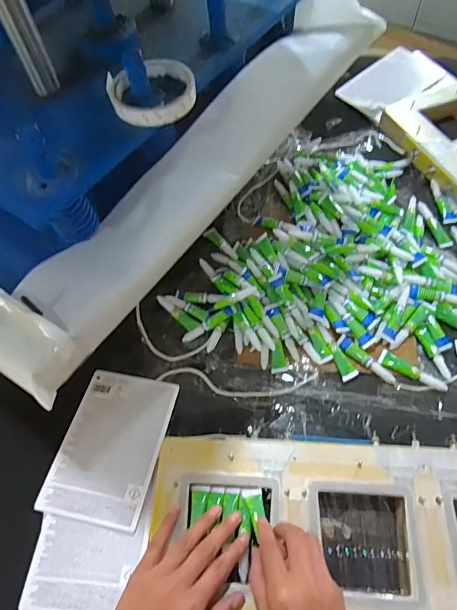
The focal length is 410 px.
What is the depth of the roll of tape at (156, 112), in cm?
43.6
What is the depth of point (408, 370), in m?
0.502
